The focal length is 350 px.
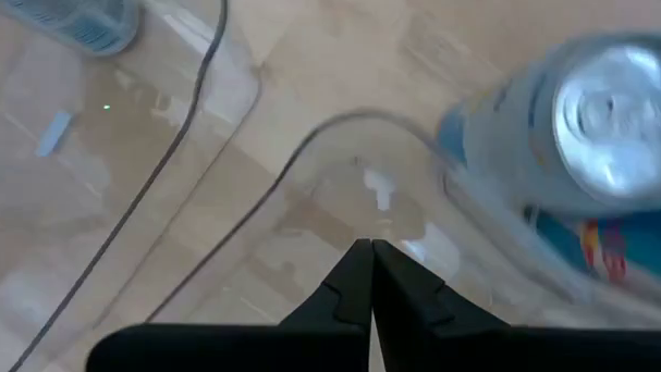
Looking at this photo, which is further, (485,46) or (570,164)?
(485,46)

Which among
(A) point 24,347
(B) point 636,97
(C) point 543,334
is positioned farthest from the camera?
(A) point 24,347

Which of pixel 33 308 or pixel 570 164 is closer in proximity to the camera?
pixel 570 164

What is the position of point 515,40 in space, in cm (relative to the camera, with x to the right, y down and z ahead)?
(11.9, -9.3, 22.3)

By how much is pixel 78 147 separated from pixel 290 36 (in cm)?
15.7

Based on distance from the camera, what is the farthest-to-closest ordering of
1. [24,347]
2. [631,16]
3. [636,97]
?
[24,347] > [631,16] > [636,97]

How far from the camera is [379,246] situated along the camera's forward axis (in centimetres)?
10.0

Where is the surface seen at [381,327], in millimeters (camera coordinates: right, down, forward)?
(13, 35, 87)

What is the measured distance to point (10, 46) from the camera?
0.766 ft

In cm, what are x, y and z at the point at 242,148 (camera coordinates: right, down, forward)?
(-5.7, -2.4, 23.1)

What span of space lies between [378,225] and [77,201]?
20.0 centimetres

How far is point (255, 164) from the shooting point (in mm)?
231

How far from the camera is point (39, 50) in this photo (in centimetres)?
23.3

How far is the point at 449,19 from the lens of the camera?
22.4 centimetres

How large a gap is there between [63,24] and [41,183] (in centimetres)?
11.2

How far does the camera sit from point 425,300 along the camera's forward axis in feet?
0.217

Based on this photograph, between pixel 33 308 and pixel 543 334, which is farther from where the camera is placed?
pixel 33 308

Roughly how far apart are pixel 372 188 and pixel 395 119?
0.047 metres

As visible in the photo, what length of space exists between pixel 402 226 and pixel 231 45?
0.161 meters

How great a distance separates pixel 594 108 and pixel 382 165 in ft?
0.433

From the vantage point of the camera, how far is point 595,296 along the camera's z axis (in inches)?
8.98

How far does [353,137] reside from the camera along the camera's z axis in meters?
0.228

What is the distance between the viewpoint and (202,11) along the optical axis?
228mm
